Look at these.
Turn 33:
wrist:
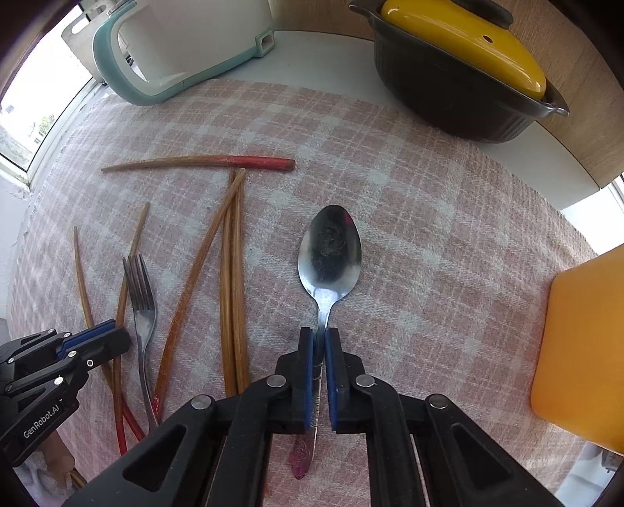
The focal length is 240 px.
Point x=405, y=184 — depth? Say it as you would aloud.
thirteen centimetres
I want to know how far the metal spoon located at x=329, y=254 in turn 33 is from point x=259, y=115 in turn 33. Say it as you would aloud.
twelve centimetres
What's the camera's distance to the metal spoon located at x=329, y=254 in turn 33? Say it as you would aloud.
twelve centimetres
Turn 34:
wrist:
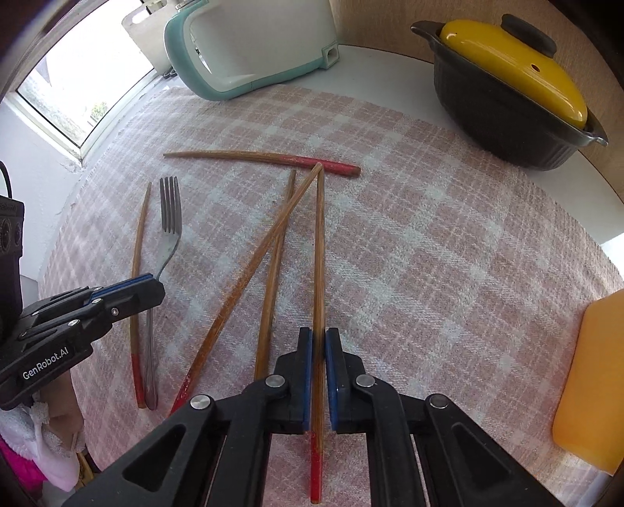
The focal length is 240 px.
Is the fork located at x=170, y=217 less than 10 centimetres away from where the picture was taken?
no
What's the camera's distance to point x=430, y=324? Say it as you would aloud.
twelve centimetres
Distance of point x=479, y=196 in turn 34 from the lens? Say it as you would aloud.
thirteen centimetres
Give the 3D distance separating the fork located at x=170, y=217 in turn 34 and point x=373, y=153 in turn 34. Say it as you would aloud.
sixteen centimetres
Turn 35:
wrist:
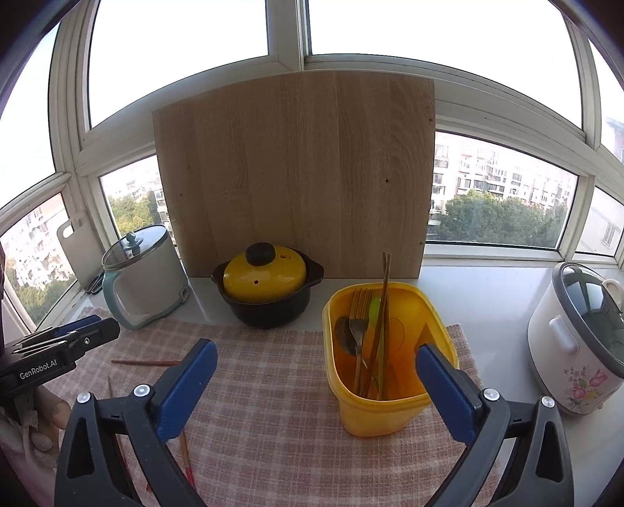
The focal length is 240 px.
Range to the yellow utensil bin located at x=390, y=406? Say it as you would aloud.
fifteen centimetres
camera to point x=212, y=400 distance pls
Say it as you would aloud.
twenty-nine centimetres
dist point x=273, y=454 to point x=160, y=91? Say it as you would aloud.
sixty-nine centimetres
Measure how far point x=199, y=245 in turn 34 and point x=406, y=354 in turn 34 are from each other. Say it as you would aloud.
sixteen centimetres
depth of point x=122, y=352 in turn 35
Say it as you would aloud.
thirty-four centimetres
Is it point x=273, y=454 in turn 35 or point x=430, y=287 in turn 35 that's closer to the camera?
point x=273, y=454 in turn 35
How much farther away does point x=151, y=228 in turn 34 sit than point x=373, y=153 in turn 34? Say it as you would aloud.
three centimetres
